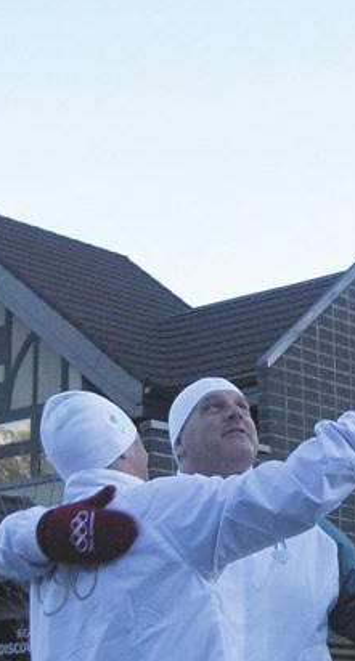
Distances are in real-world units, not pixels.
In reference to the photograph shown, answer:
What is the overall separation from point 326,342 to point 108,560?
2005 cm

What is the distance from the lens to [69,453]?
4.17 meters

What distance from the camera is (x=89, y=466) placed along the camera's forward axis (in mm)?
4132

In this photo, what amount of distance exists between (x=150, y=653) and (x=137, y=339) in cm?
2074

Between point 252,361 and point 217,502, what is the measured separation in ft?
63.6

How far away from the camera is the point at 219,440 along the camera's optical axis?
174 inches

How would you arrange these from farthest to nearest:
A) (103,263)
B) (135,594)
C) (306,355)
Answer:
(103,263)
(306,355)
(135,594)

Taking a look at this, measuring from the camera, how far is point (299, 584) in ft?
14.1

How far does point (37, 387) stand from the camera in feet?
79.4

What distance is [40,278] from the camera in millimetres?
24773

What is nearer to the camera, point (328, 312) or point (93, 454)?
point (93, 454)

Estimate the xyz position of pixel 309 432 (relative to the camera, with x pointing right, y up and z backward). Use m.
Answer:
(1.76, -1.36, -23.11)

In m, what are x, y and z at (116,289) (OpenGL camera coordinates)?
(-0.94, 0.63, -26.90)

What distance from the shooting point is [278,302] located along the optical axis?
24.9 metres

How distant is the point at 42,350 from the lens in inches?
958

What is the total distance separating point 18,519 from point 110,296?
22.1m

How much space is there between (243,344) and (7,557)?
19792mm

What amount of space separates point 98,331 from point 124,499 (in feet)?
65.1

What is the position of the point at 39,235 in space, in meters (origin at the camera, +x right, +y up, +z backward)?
(-2.18, 1.51, -27.65)

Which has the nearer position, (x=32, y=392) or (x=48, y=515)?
(x=48, y=515)

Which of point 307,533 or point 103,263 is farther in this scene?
point 103,263

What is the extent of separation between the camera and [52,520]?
12.9 feet

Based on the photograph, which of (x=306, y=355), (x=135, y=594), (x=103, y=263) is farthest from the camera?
(x=103, y=263)
